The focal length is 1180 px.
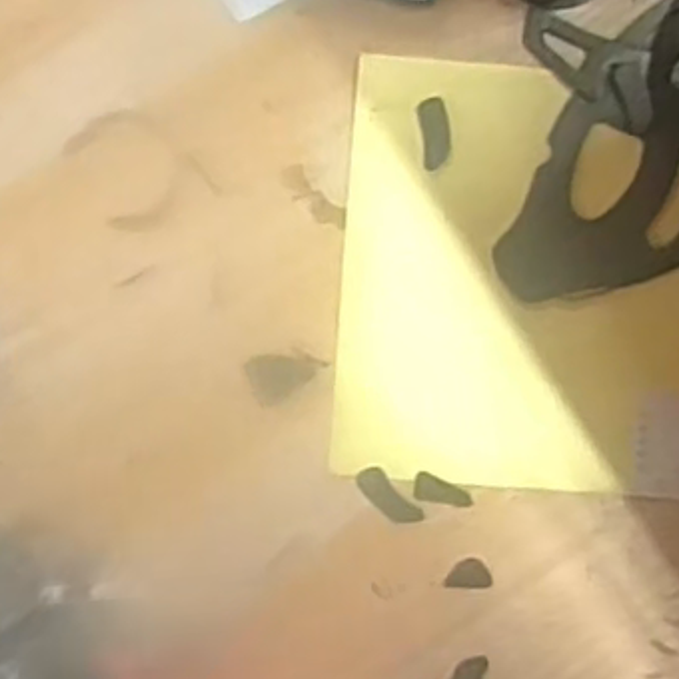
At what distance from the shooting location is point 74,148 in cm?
55.5

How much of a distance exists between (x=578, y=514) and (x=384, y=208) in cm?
17.1

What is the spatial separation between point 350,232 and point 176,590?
18.3 cm

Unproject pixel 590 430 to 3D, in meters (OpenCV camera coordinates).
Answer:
(0.119, 0.042, 0.568)

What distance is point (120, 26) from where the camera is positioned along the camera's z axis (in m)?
0.553

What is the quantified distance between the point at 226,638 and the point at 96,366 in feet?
0.450

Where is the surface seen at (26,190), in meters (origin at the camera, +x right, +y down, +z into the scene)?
(-0.148, -0.070, 0.554)

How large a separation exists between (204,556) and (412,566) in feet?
0.318

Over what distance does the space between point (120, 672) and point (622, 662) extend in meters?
0.230

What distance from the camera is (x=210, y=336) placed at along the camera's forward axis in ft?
1.848

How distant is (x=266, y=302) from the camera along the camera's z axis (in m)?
0.564

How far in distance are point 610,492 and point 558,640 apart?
0.237ft

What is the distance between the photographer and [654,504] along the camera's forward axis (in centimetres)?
56.9

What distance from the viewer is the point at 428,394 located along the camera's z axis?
0.571 m

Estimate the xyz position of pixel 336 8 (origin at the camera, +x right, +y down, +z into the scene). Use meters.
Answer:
(-0.001, -0.161, 0.560)

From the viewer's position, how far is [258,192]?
56.0 cm

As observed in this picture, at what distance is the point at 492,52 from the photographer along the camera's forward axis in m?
0.572

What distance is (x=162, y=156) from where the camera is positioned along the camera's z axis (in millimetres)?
556
